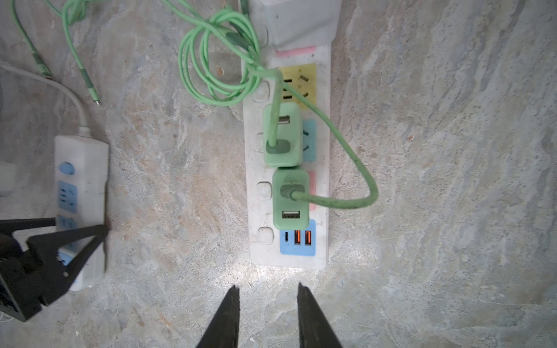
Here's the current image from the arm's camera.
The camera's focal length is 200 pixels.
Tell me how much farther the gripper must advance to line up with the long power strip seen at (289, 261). approx. 8.1 cm
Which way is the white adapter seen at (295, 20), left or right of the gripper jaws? right
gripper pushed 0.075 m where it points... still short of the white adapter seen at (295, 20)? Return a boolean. true
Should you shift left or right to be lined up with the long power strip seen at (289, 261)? right
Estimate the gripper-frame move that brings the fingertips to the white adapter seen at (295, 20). right 1.6 cm, up 12.2 cm, forward 10.5 cm
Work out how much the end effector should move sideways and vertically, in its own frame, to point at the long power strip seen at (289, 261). right 1.9 cm, down 6.4 cm
